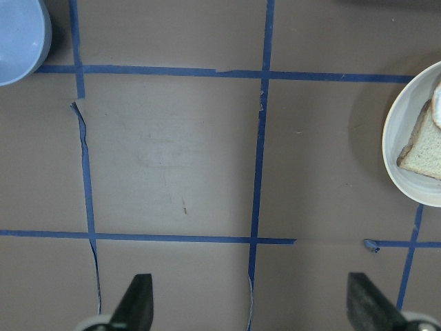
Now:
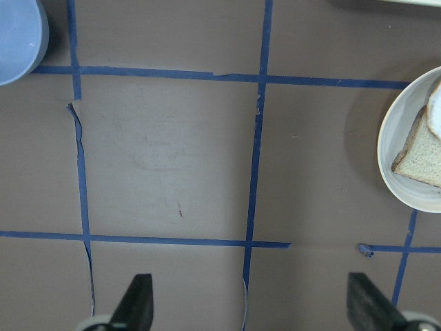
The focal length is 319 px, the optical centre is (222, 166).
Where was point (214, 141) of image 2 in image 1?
[218, 137]
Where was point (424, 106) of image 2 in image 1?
[429, 100]
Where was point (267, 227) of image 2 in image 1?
[271, 223]
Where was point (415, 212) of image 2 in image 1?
[421, 206]
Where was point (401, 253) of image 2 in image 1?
[407, 248]
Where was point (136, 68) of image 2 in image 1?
[138, 66]
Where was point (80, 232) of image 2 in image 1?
[86, 231]
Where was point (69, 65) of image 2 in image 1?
[72, 64]
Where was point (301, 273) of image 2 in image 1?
[306, 269]
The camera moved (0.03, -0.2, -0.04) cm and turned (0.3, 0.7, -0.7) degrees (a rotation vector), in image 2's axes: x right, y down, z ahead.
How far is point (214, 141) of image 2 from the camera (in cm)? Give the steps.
Match in image 1: (218, 137)
Lens distortion: small
Corrected for the turn = (218, 137) rotated by (-0.3, -0.7, 0.7) degrees = (214, 139)
Disparity in y = 139 − 141 = -2 px, too small to triangulate
Depth ≈ 43.6 cm
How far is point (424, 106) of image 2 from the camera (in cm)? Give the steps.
Match in image 1: (429, 100)
Lens distortion: small
Corrected for the turn = (429, 100) rotated by (-0.3, -0.7, 0.7) degrees = (424, 105)
Disparity in y = 105 − 106 = -1 px, too small to triangulate
Depth ≈ 41.7 cm
